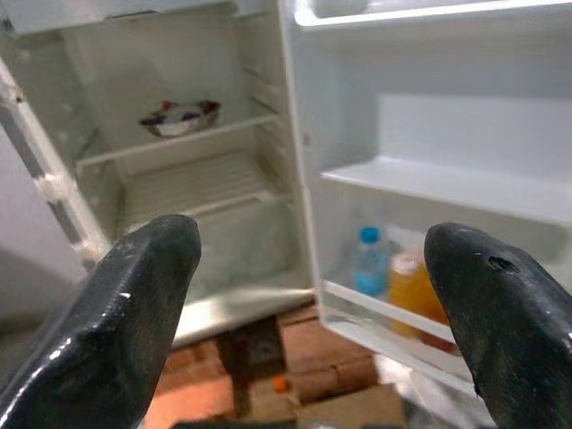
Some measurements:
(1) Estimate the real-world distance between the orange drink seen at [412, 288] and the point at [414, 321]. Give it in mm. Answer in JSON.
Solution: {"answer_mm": 47}
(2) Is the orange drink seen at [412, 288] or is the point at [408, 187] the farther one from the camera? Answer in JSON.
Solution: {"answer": "orange drink seen at [412, 288]"}
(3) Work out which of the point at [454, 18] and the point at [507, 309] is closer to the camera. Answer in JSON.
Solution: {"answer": "point at [507, 309]"}
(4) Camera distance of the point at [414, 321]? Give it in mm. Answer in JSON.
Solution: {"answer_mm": 520}
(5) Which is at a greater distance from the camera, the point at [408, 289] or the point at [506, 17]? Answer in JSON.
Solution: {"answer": "point at [408, 289]"}
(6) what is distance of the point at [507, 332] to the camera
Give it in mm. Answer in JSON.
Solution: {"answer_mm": 67}
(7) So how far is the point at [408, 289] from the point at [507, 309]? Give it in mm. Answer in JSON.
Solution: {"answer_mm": 497}
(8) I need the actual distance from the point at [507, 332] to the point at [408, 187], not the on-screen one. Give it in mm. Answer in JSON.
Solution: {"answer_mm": 392}
